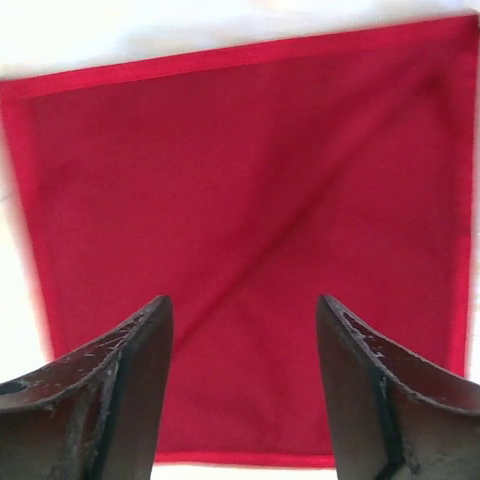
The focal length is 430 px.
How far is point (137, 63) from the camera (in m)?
0.216
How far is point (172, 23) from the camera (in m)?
0.209
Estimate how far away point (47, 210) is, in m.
0.240
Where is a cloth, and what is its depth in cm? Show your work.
Location: (244, 175)
Endpoints: (41, 290), (471, 229)
Apparent size = sqrt((471 - 41)^2 + (290 - 229)^2) = 434 px
Actual size: about 24.1 cm
Distance from the camera = focal length * actual size / apparent size = 430 * 24.1 / 434 = 23.9 cm
